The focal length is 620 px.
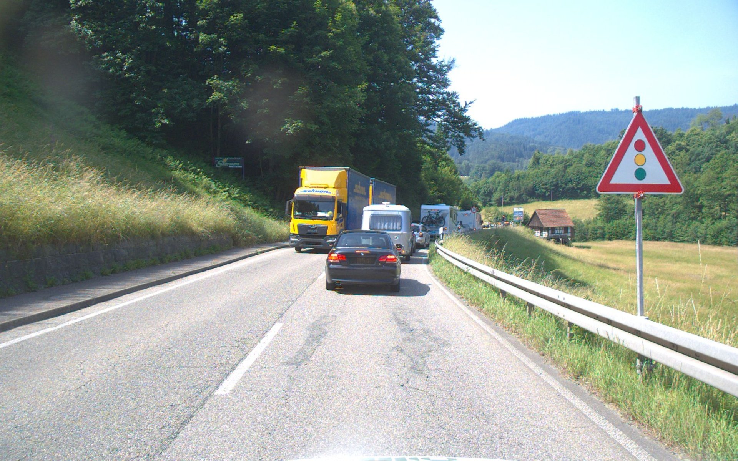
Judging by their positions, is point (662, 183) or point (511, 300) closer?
point (662, 183)

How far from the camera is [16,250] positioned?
11838 mm

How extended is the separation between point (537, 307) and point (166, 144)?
1510 inches

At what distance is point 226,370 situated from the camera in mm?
6491

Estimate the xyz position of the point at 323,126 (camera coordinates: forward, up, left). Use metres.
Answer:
(46.37, 7.18, 3.87)

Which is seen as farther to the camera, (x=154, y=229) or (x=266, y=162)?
(x=266, y=162)

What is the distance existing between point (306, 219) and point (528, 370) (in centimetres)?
2335

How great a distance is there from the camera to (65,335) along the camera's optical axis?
822 cm

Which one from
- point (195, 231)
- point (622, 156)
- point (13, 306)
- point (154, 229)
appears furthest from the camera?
point (195, 231)

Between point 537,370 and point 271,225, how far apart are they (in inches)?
1221

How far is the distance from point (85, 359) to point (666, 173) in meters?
6.29

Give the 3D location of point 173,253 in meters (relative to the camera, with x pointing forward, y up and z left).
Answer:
(21.09, -0.88, 6.84)

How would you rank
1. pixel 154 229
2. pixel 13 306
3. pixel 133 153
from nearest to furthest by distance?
pixel 13 306, pixel 154 229, pixel 133 153

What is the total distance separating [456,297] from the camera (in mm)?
13555

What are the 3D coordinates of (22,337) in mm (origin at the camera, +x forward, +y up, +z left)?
(8156, -1392, 4631)

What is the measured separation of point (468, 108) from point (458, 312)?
226 ft

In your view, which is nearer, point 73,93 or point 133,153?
point 133,153

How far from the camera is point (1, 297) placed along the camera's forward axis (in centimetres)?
1111

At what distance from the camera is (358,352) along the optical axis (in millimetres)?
7402

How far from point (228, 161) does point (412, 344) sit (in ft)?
128

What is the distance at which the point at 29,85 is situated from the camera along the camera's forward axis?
127ft

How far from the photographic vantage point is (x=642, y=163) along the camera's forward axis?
18.5 ft

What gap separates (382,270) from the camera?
44.5ft
